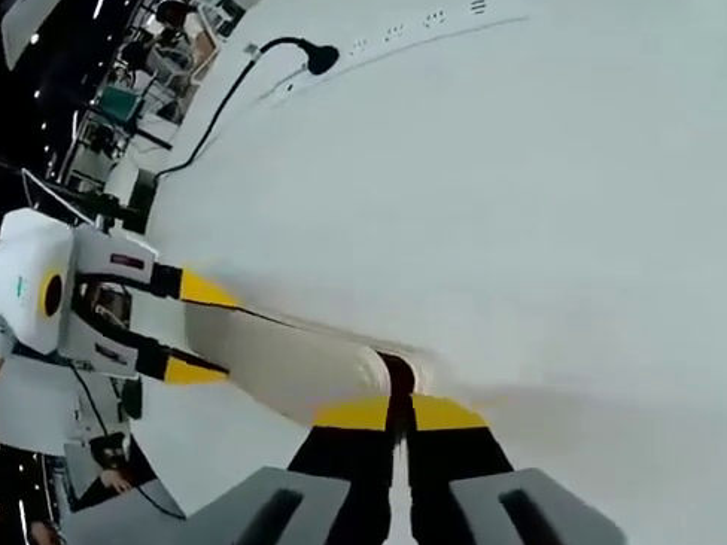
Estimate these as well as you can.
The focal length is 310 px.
Depth comparison of pixel <297, 164> and pixel <338, 182>: the farther is pixel <297, 164>.
The depth at pixel <590, 292> is 12.2 cm.
Pixel <502, 298> has a depth from the camera of 14.8 cm.
Measured from the camera, pixel <443, 157> is 18.3 cm away.
Looking through the camera, pixel <298, 355> is about 16.8 cm away.
From the lens, pixel <592, 85> is about 12.9 cm away.
